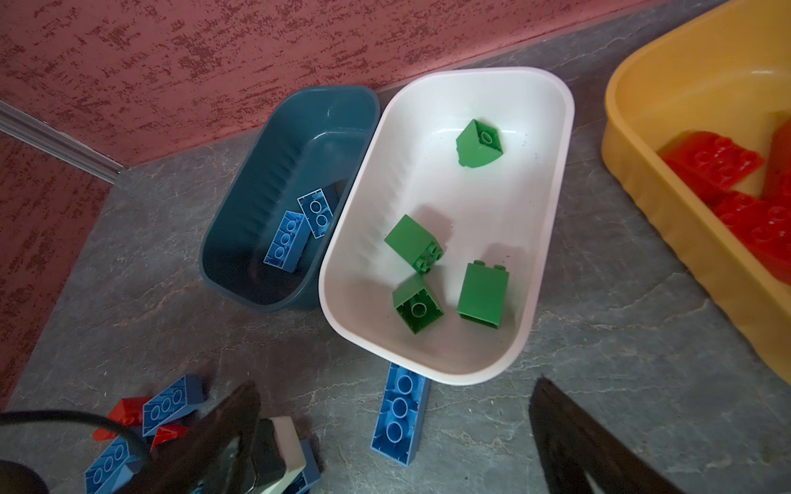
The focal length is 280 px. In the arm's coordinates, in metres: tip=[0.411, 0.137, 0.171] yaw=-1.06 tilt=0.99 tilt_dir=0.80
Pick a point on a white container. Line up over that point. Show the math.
White container: at (487, 208)
Where the gripper would land: (466, 390)
Gap right in the picture: about 0.041 m
Gap up in the picture: about 0.147 m
Picture right, in the arm's axes = (cos(yaw), sin(yaw)) = (cos(-1.06), sin(-1.06)) = (0.489, -0.872)
Picture up, in the arm's axes = (-sin(yaw), cos(yaw)) = (0.872, 0.489)
Move = gap right * picture right + gap up * picture up = 0.041 * (0.489, -0.872) + 0.147 * (0.872, 0.489) = (0.148, 0.036) m
Goal = tip + move = (0.411, 0.137) + (0.148, 0.036) = (0.559, 0.173) m
Distance to move = sqrt(0.148^2 + 0.036^2) = 0.152 m
Lined up to begin with (within 0.02 m)? 0.152 >= 0.02, so no
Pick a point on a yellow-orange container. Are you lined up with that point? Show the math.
Yellow-orange container: at (710, 78)
Where the gripper would land: (466, 390)
Gap right in the picture: about 0.228 m
Gap up in the picture: about 0.213 m
Picture right, in the arm's axes = (cos(yaw), sin(yaw)) = (cos(-1.06), sin(-1.06)) = (0.489, -0.872)
Picture up, in the arm's axes = (-sin(yaw), cos(yaw)) = (0.872, 0.489)
Move = gap right * picture right + gap up * picture up = 0.228 * (0.489, -0.872) + 0.213 * (0.872, 0.489) = (0.297, -0.095) m
Goal = tip + move = (0.411, 0.137) + (0.297, -0.095) = (0.708, 0.042) m
Distance to move = sqrt(0.297^2 + (-0.095)^2) = 0.312 m
Lined up (within 0.02 m)? 0.312 >= 0.02, so no
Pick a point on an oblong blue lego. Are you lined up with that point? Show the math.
Oblong blue lego: at (179, 400)
Where the gripper would land: (466, 390)
Gap right in the picture: about -0.299 m
Gap up in the picture: about -0.007 m
Picture right, in the arm's axes = (cos(yaw), sin(yaw)) = (cos(-1.06), sin(-1.06)) = (0.489, -0.872)
Picture up, in the arm's axes = (-sin(yaw), cos(yaw)) = (0.872, 0.489)
Move = gap right * picture right + gap up * picture up = -0.299 * (0.489, -0.872) + (-0.007) * (0.872, 0.489) = (-0.152, 0.257) m
Goal = tip + move = (0.411, 0.137) + (-0.152, 0.257) = (0.259, 0.394) m
Distance to move = sqrt((-0.152)^2 + 0.257^2) = 0.299 m
Lined up (within 0.02 m)? 0.299 >= 0.02, so no
